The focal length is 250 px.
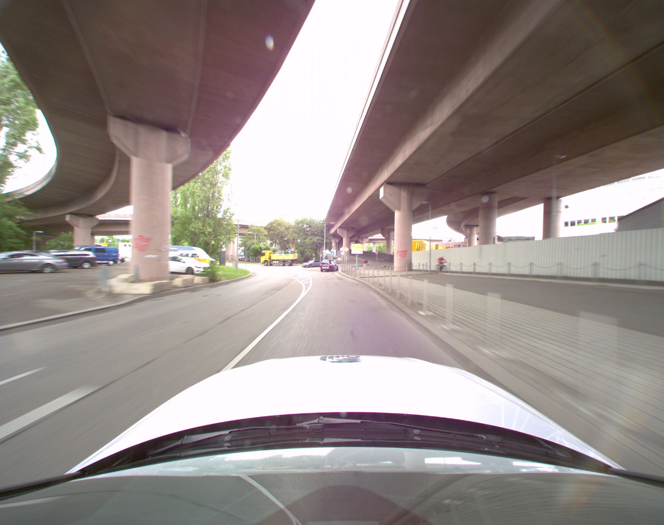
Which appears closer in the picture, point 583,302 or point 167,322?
point 167,322

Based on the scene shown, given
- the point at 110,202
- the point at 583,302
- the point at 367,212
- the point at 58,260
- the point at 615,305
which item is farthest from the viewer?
the point at 367,212

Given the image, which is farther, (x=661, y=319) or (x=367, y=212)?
(x=367, y=212)

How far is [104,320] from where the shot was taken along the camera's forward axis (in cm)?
665

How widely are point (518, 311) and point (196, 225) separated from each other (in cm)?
4883

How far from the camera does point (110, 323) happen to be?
6.36m

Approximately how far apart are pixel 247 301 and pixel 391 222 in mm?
62359

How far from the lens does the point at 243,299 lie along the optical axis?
10.4 m

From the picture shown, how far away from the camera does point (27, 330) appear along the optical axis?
18.5ft

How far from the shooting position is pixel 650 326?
5013 mm

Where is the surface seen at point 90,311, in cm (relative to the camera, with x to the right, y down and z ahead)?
(-774, 155, 781)

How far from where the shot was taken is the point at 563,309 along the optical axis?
263 inches

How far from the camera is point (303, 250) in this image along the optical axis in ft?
205

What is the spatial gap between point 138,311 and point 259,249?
62.4 metres

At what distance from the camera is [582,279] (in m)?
13.4

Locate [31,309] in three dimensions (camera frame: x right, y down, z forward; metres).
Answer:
(-9.03, 1.43, 7.35)

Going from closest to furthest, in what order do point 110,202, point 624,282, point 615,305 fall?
point 615,305, point 624,282, point 110,202

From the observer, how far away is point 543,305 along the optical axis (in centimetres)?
733

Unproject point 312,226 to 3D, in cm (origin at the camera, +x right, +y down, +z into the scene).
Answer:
(-588, -839, 6054)

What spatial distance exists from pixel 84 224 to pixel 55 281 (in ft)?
143

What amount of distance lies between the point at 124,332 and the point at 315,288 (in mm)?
9658

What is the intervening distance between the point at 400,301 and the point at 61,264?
23.6 metres

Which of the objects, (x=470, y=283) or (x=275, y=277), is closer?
(x=470, y=283)
